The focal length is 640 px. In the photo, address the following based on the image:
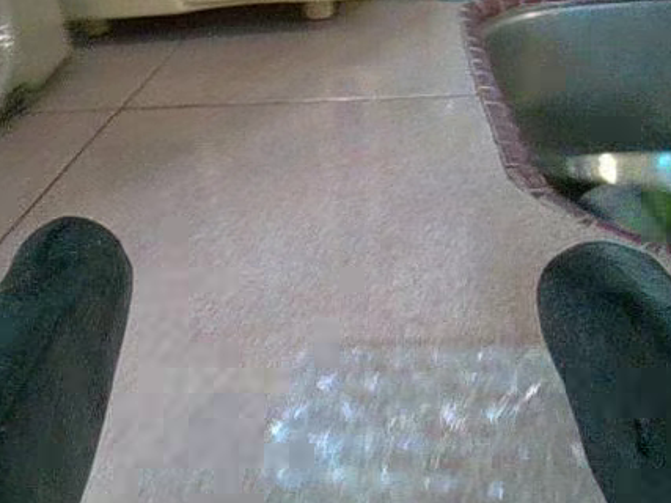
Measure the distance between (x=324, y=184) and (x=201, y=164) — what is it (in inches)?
2.24

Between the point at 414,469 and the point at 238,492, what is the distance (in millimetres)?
39

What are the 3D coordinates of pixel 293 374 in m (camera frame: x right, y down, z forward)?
(-0.011, 0.032, 0.165)

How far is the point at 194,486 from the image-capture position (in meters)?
0.139

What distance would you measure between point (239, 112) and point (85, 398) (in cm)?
24.4

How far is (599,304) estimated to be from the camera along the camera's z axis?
3.45 inches

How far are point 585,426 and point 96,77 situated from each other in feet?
1.110

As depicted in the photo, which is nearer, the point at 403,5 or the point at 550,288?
the point at 550,288

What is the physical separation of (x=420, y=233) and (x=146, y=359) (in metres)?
0.098

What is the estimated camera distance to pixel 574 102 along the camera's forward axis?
1.508 ft

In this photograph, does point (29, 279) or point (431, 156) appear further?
point (431, 156)

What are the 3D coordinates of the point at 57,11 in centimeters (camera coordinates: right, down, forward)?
(-15.3, -13.2, 33.5)

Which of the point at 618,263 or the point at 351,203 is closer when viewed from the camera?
the point at 618,263

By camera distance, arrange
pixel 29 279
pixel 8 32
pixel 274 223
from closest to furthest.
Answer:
pixel 29 279
pixel 274 223
pixel 8 32

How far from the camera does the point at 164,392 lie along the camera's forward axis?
16.3cm

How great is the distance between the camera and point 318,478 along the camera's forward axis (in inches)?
5.48

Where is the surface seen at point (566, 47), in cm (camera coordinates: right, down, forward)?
(15.8, -14.0, 44.3)

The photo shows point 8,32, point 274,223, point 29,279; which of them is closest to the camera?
point 29,279

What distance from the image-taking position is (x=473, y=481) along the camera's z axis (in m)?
0.136

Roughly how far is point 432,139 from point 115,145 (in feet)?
0.471

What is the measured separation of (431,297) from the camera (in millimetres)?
188

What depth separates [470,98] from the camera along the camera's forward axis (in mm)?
304

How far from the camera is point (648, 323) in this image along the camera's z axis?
78mm
